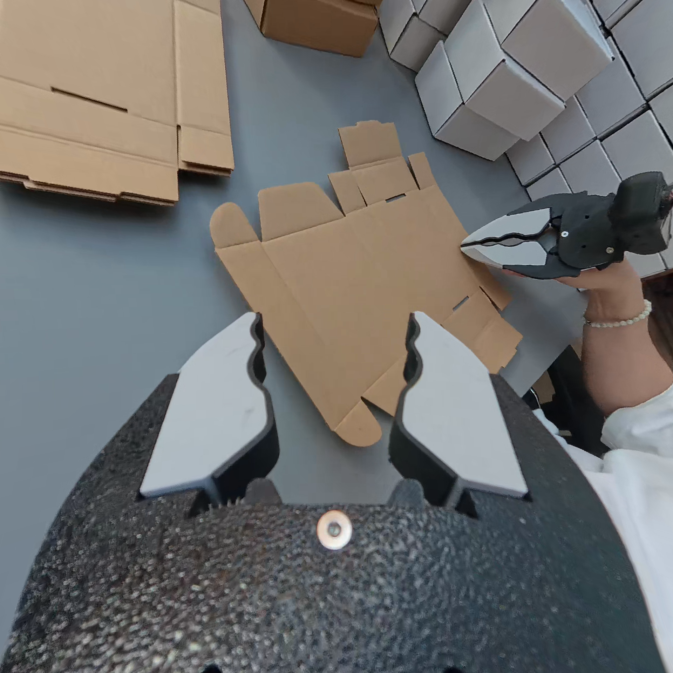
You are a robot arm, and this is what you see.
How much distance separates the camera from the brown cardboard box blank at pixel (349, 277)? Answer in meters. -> 0.265 metres
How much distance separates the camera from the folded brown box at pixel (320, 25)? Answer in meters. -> 0.318 metres
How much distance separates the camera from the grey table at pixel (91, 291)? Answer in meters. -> 0.170 metres
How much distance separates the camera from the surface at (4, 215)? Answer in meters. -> 0.160 metres
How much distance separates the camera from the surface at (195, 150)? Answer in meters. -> 0.208 metres
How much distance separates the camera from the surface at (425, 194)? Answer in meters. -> 0.361 metres
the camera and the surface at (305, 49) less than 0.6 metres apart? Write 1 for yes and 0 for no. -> 1
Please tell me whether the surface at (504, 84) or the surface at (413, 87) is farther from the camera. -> The surface at (413, 87)
